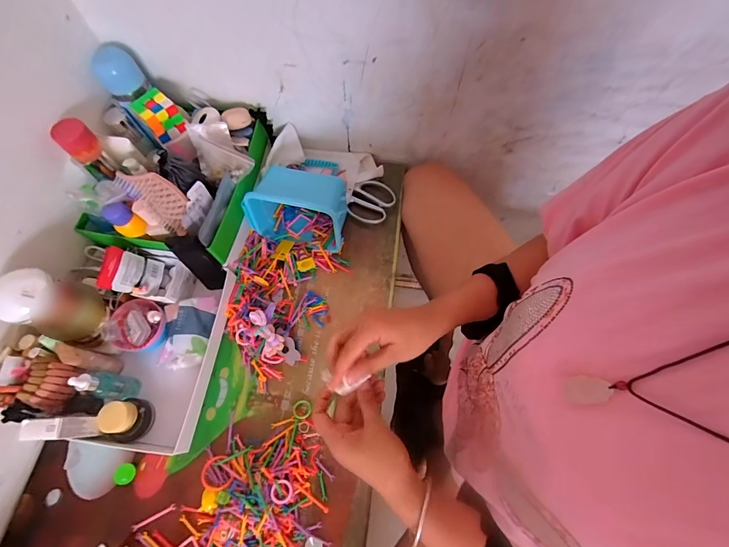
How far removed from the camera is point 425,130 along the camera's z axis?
0.663 m

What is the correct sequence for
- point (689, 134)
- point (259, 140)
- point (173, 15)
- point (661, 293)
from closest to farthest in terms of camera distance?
point (661, 293) → point (689, 134) → point (173, 15) → point (259, 140)

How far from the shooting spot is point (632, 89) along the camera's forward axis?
1.772ft

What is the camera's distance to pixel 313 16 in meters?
0.491

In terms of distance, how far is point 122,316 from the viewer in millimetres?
574

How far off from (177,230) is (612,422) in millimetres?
590

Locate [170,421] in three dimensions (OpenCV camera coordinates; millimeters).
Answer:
(-317, 242, 581)

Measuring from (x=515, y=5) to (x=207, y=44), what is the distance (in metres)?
0.454

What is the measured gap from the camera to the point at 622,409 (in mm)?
205

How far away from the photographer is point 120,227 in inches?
21.89

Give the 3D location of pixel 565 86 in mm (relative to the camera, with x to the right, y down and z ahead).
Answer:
(310, -289, 548)

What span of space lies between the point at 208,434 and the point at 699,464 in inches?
23.21

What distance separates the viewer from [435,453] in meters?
0.796

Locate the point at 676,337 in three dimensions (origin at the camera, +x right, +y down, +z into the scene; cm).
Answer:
(16.5, 3.4, 18.9)

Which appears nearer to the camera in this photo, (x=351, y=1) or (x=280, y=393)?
(x=351, y=1)

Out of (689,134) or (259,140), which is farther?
(259,140)

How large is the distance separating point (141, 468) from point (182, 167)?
0.474m

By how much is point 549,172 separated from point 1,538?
1098 mm

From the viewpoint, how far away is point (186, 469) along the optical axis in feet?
1.784

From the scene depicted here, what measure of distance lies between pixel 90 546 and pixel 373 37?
843 mm

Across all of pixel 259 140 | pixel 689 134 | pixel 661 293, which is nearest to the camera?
pixel 661 293

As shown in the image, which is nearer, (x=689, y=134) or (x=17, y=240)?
(x=689, y=134)

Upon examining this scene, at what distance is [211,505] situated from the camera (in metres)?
0.513
